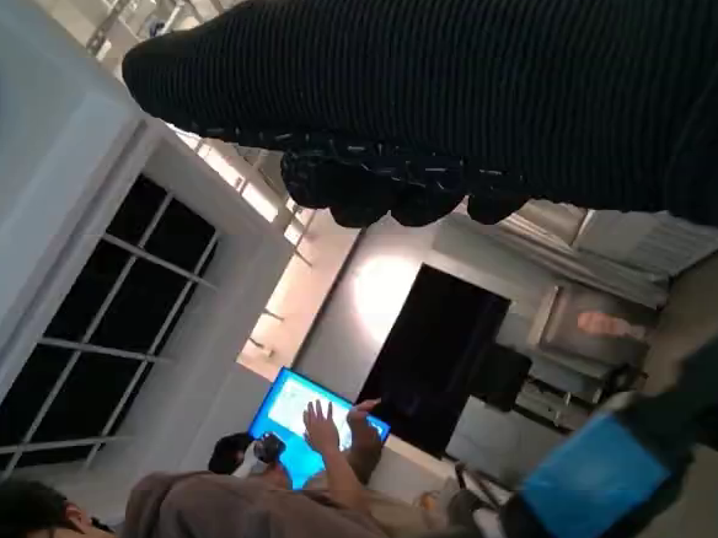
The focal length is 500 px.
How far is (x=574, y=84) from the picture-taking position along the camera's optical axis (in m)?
0.061

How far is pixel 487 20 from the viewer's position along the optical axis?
0.063 meters

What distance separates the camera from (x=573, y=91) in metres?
0.061

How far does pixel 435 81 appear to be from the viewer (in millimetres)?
65

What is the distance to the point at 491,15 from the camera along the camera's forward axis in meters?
0.063

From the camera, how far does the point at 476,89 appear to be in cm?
6.4

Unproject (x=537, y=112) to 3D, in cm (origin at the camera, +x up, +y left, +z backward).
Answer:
(2.0, -2.3, -6.3)

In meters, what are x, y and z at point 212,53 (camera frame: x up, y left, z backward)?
(0.034, 0.023, -0.078)

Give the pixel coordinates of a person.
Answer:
(214, 521)

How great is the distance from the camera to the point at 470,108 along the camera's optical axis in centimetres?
6.5

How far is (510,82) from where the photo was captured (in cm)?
6.3
